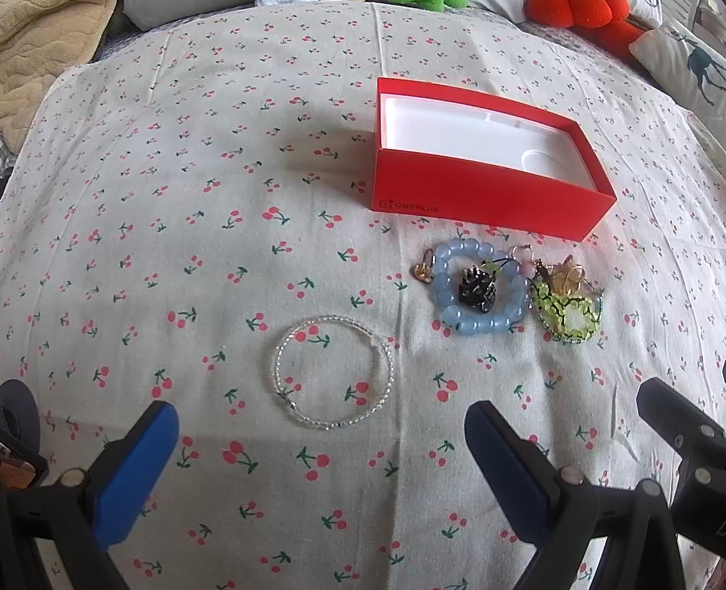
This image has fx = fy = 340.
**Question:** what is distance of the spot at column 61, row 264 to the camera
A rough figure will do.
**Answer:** 20 centimeters

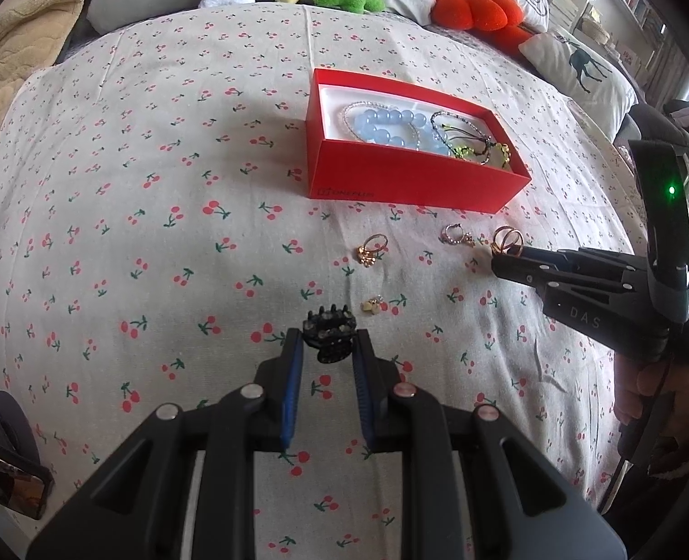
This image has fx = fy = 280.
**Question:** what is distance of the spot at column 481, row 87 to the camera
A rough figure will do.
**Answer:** 34 centimeters

